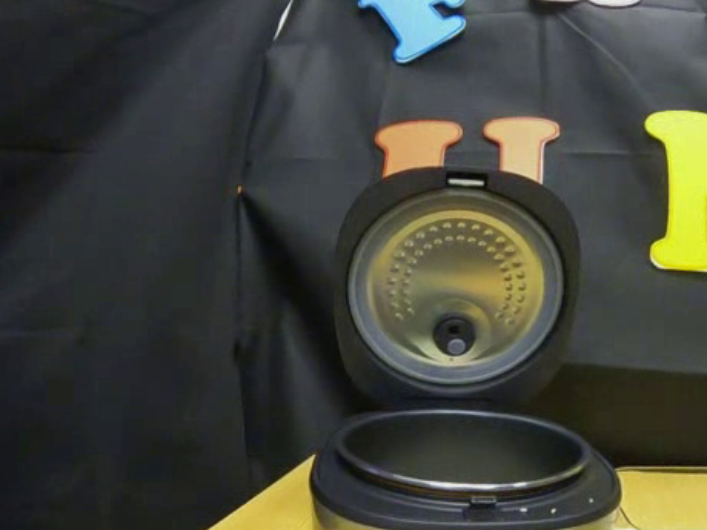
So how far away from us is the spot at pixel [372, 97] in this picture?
0.883 meters

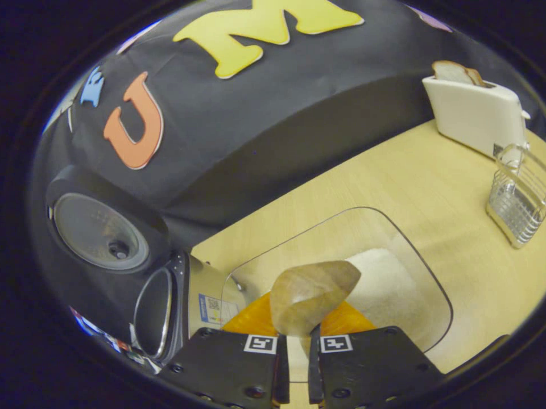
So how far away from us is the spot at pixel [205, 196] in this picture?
0.567 meters

